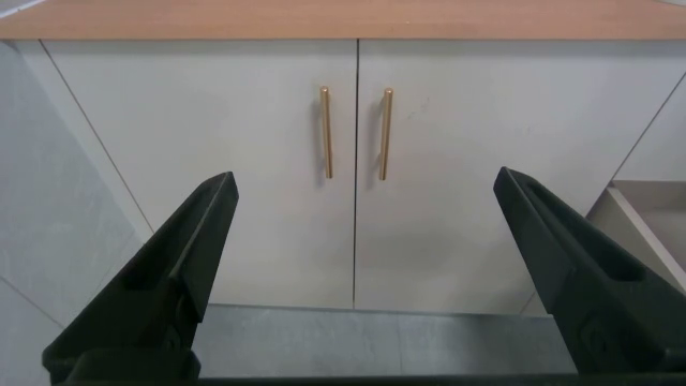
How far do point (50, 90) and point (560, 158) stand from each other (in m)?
0.684

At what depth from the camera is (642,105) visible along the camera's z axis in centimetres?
43.0

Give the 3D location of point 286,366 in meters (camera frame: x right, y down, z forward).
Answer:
(-0.130, 0.397, 0.814)

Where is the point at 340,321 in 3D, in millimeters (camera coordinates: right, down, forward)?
(-6, 313, 874)

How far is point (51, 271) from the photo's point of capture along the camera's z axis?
0.475m

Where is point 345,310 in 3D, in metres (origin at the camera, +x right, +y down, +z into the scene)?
(0.008, 0.289, 0.884)

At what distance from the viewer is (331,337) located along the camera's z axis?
85.1 centimetres

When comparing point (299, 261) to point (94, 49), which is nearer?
point (94, 49)

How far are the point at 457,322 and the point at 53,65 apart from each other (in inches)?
36.02

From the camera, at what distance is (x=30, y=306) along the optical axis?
1.465 ft

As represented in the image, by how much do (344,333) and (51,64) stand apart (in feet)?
2.461

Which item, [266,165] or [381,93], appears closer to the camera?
[381,93]

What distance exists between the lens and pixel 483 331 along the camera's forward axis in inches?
33.87

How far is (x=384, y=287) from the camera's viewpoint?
2.366ft

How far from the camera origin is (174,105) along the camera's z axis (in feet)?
1.463

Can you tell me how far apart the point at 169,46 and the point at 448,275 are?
0.593 m

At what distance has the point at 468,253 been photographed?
2.097 ft

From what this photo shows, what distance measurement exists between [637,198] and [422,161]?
1.168 ft

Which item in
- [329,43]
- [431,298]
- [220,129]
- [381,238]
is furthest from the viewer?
[431,298]

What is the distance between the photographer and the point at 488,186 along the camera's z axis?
0.527m

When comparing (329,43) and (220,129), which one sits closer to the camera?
(329,43)

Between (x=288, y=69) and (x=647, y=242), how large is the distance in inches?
23.08

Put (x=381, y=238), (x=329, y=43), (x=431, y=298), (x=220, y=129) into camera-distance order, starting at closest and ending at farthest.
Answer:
(x=329, y=43), (x=220, y=129), (x=381, y=238), (x=431, y=298)
